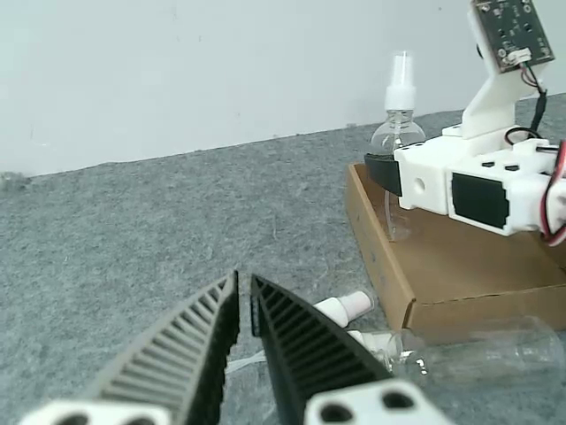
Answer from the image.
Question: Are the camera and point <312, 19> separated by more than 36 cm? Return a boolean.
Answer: true

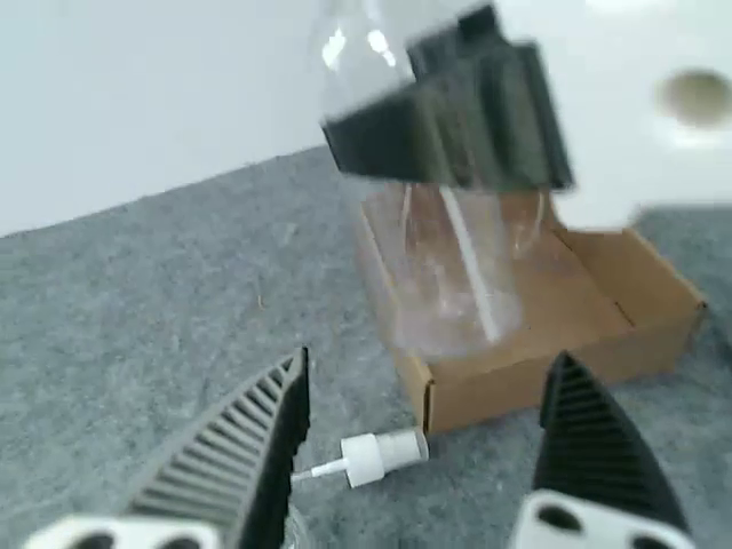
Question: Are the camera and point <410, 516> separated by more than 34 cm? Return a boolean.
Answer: false

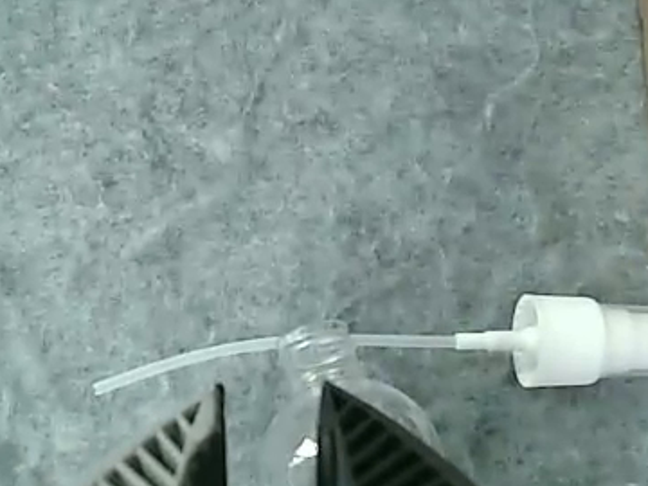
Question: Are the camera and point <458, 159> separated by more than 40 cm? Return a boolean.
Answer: false

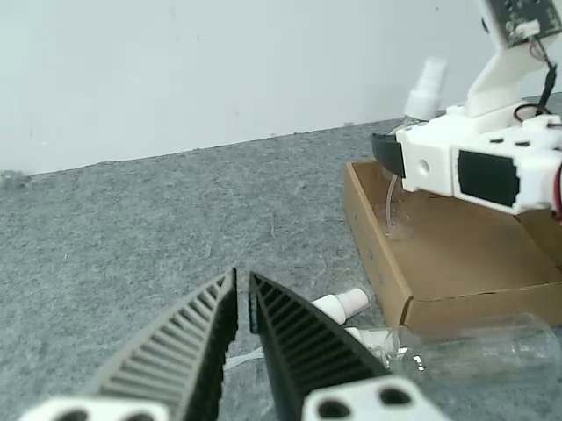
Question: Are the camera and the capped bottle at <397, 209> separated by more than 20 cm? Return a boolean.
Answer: true

